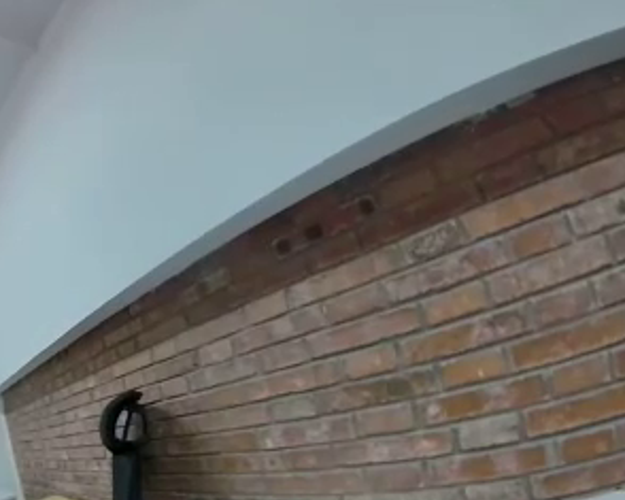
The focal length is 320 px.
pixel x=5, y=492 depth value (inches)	36
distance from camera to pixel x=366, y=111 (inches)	22
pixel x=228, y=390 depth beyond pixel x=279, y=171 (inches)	4
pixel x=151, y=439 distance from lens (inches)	30
